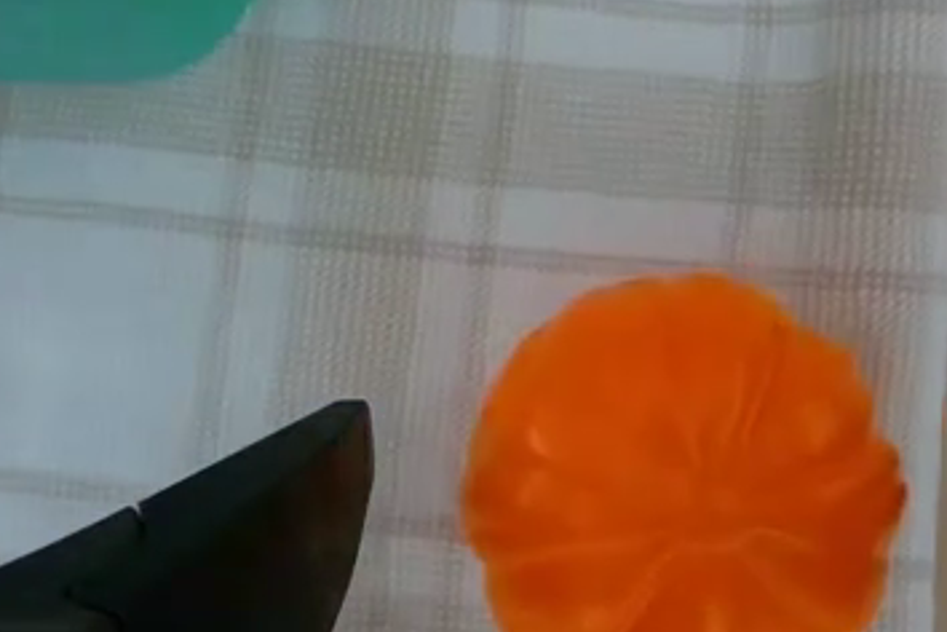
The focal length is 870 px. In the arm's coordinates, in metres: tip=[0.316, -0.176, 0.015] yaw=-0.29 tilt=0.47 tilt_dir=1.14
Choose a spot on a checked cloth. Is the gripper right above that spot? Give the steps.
Checked cloth: at (52, 333)
Spot straight below the gripper: (644, 438)
Gap right in the image ≈ -0.082 m
Gap up in the image ≈ 0.014 m
Image right, in the arm's axes = (cos(yaw), sin(yaw)) = (cos(-0.29), sin(-0.29)) = (0.958, -0.286)
Image up, in the arm's axes = (-sin(yaw), cos(yaw)) = (0.286, 0.958)
Move = gap right · image right + gap up · image up = -0.082 · (0.958, -0.286) + 0.014 · (0.286, 0.958) = (-0.075, 0.037) m
Target = tip + move = (0.316, -0.176) + (-0.075, 0.037) = (0.241, -0.139) m
Distance to move = √((-0.075)² + 0.037²) = 0.084 m
Lined up (within 0.02 m)? 0.084 ≥ 0.02, so no
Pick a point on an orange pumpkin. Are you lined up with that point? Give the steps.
Orange pumpkin: at (683, 486)
Spot straight below the gripper: (644, 438)
Gap right in the image ≈ 0.001 m
Gap up in the image ≈ -0.004 m
Image right, in the arm's axes = (cos(yaw), sin(yaw)) = (cos(-0.29), sin(-0.29)) = (0.958, -0.286)
Image up, in the arm's axes = (-sin(yaw), cos(yaw)) = (0.286, 0.958)
Move = gap right · image right + gap up · image up = 0.001 · (0.958, -0.286) + (-0.004) · (0.286, 0.958) = (0.000, -0.004) m
Target = tip + move = (0.316, -0.176) + (0.000, -0.004) = (0.316, -0.180) m
Distance to move = √(0.000² + (-0.004)²) = 0.004 m
Lined up (within 0.02 m)? 0.004 < 0.02, so yes
